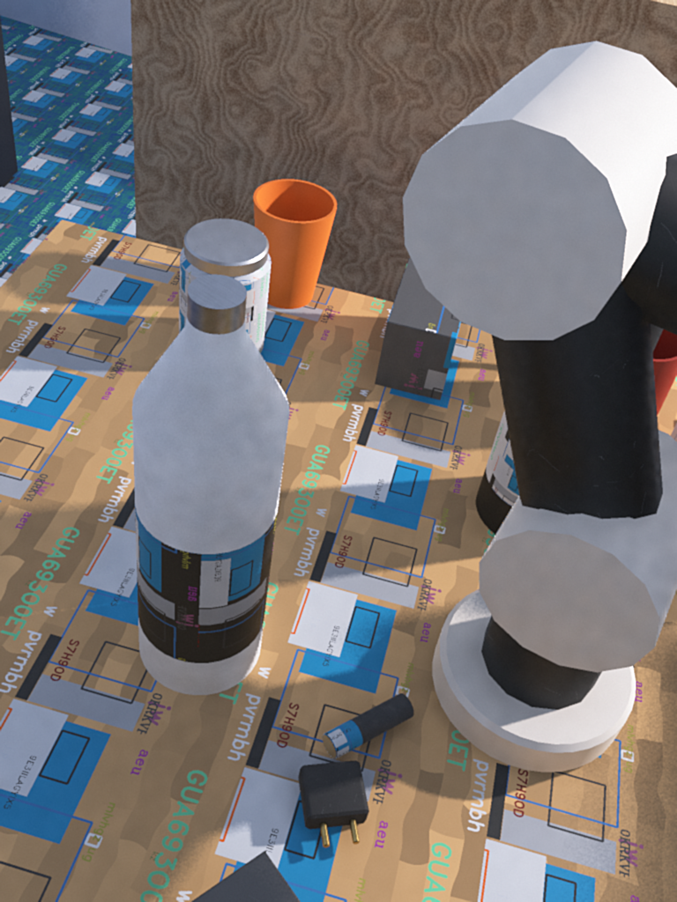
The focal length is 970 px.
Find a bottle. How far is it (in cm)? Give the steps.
Location: (206, 495)
Endpoints: (135, 484), (279, 484)
Size in the image = 279 − 135 = 144 px
True size ≈ 8.3 cm
Depth = focal length × true size / size in the image = 970 × 8.3 / 144 = 55.9 cm
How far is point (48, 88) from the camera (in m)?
3.15
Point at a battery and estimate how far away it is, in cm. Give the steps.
Location: (368, 726)
Endpoints: (325, 748), (410, 702)
Size in the image = √((410 − 325)² + (748 − 702)²) = 97 px
True size ≈ 6.7 cm
Depth = focal length × true size / size in the image = 970 × 6.7 / 97 = 67.0 cm
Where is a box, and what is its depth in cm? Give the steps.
Location: (417, 340)
Endpoints: (388, 319), (457, 336)
Size in the image = √((457 − 388)² + (336 − 319)²) = 71 px
True size ≈ 6.5 cm
Depth = focal length × true size / size in the image = 970 × 6.5 / 71 = 88.8 cm
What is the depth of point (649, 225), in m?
0.45
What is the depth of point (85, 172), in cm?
280.5
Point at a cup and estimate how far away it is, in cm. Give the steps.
Location: (293, 238)
Endpoints: (293, 179), (300, 307)
Size in the image = √((300 − 293)² + (307 − 179)²) = 128 px
True size ≈ 12.9 cm
Depth = focal length × true size / size in the image = 970 × 12.9 / 128 = 97.8 cm
